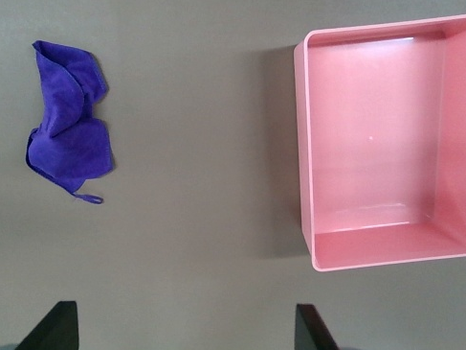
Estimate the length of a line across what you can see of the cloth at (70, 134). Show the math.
Physical span ≈ 21.5 cm
Edges: (67, 191), (76, 48)
Span in the image = √((76 − 67)² + (191 − 48)²) = 143 px
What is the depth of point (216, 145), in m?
0.571
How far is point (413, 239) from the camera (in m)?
0.562
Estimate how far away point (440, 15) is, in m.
0.524
